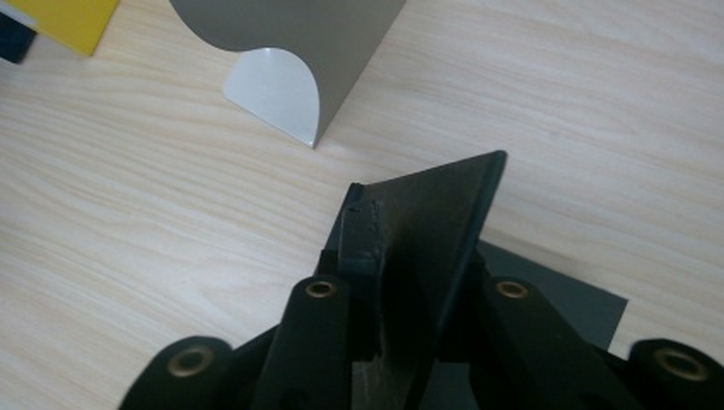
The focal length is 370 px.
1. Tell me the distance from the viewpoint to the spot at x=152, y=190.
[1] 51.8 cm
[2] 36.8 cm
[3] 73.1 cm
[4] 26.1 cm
4
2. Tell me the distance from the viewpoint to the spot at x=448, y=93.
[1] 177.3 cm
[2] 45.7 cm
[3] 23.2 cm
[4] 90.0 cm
3
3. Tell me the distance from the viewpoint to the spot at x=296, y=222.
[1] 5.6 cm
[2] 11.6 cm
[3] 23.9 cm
3
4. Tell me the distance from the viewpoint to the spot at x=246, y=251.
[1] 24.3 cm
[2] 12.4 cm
1
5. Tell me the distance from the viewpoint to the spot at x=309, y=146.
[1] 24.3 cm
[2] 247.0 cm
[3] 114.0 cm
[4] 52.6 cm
1
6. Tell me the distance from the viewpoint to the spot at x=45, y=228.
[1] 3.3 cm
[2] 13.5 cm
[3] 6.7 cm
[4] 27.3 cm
4
